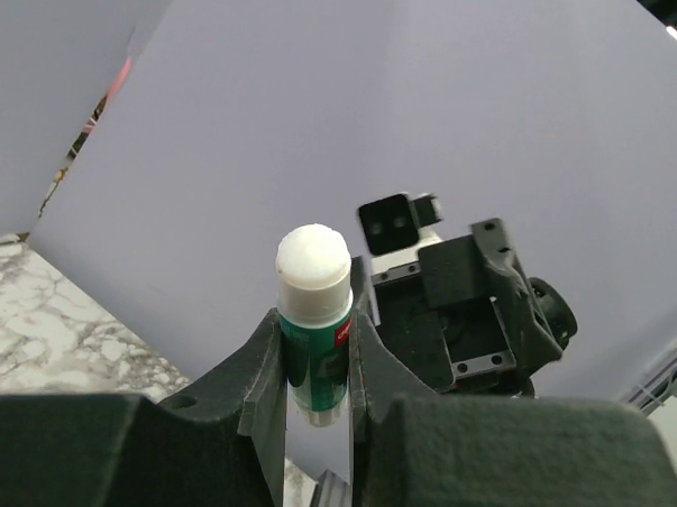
The camera is separated from point [168, 114] by 78.7 centimeters.
Along the camera's viewing axis, point [164, 56] is 77.0 centimeters out.
Between point [162, 430] and point [240, 484], the one that comes first in depth is point [162, 430].
Of the pair point [569, 258] and point [481, 325], the one farther out is point [569, 258].
Measured from the camera, point [487, 101] is 69.9 centimeters away.
The vector from point [487, 101] to point [569, 258] has a length of 29.1 centimeters.
The estimated distance from point [162, 430] to point [481, 325] is 26.4 centimeters.
From point [164, 56] to point [240, 484] it is 85.6 centimeters.
